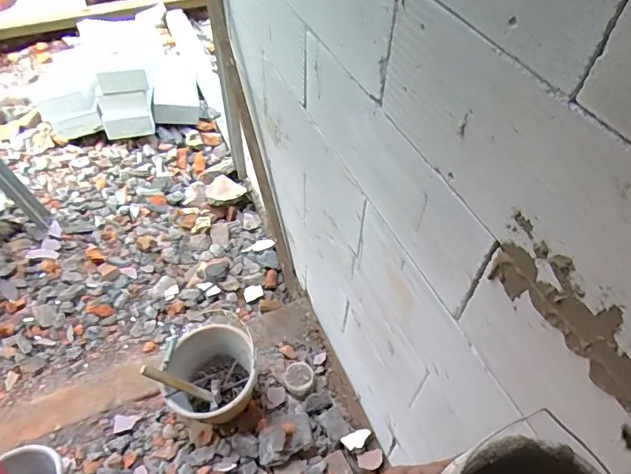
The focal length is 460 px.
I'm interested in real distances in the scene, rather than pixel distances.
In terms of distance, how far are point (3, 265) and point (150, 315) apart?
1.926 feet

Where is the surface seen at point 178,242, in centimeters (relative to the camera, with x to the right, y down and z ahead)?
(-55.7, 2.3, 187.2)

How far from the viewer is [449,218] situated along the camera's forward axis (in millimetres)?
652

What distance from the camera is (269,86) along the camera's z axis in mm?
1314

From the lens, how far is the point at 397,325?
3.113 feet

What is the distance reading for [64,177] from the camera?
79.37 inches

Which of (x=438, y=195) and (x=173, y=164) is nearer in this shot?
(x=438, y=195)

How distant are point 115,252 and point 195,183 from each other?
0.459 m

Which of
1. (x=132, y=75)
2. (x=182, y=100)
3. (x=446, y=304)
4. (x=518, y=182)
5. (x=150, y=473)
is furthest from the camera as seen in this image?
(x=182, y=100)

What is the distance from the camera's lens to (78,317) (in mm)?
1620

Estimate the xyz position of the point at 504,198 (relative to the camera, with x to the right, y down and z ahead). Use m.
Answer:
(0.218, -0.044, 0.533)

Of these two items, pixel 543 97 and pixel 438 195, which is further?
pixel 438 195

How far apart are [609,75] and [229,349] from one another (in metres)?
1.281

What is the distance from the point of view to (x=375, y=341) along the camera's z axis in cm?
111.3

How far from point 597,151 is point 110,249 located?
5.817 ft

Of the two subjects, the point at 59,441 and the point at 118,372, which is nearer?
the point at 59,441

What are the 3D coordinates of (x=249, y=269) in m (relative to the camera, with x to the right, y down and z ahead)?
(-0.261, 0.127, 1.822)

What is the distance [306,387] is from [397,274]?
0.752 m

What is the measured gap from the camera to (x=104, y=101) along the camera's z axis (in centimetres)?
197.0

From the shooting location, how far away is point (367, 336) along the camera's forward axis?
1.158m

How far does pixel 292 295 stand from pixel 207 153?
89.0cm

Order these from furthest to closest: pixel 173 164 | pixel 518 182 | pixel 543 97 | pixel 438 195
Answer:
pixel 173 164 > pixel 438 195 > pixel 518 182 > pixel 543 97

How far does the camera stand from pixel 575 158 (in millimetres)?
422
